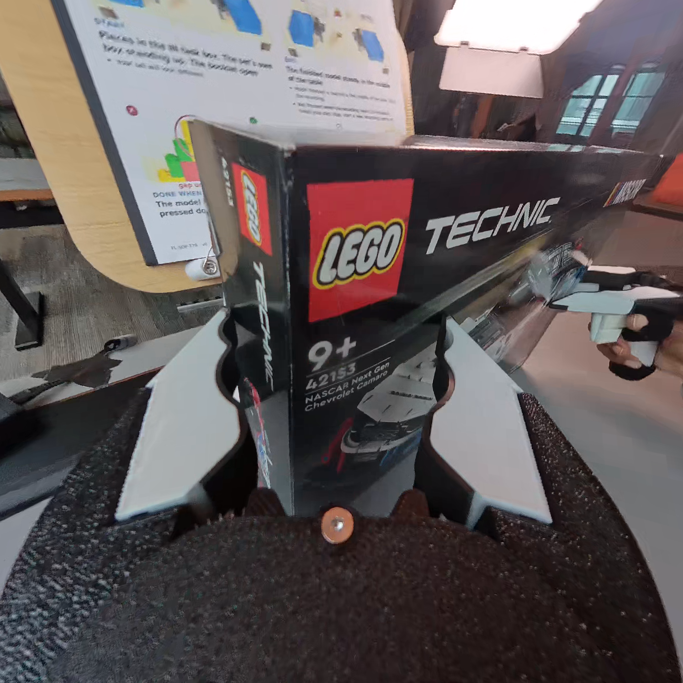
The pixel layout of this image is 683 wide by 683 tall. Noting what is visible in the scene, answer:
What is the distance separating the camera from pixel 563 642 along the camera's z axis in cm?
4.0

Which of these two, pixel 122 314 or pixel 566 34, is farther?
pixel 122 314

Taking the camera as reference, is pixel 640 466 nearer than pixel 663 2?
Yes

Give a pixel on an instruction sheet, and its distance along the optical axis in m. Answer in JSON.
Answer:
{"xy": [229, 92], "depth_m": 0.228}

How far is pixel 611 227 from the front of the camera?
27.3 cm

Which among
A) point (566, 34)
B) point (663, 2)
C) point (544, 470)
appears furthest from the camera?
point (566, 34)

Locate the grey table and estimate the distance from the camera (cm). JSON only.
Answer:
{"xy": [598, 425], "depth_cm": 34.5}

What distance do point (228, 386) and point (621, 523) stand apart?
103 mm

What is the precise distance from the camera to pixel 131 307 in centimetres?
164.1

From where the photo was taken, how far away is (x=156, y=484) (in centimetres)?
6.2

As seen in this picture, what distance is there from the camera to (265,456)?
0.553ft

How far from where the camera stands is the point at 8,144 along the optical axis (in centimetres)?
250.1

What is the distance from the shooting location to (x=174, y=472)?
64 mm

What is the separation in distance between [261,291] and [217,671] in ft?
0.27

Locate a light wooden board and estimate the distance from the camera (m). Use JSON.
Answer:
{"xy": [63, 148], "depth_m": 0.183}

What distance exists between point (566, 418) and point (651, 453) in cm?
8.4

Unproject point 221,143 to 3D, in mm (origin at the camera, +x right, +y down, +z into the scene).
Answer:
(-35, -58, 84)

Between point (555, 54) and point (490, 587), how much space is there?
0.76m

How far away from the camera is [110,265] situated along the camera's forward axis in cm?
20.6

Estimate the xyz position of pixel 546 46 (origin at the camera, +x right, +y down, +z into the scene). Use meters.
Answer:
(0.340, -0.491, 0.477)
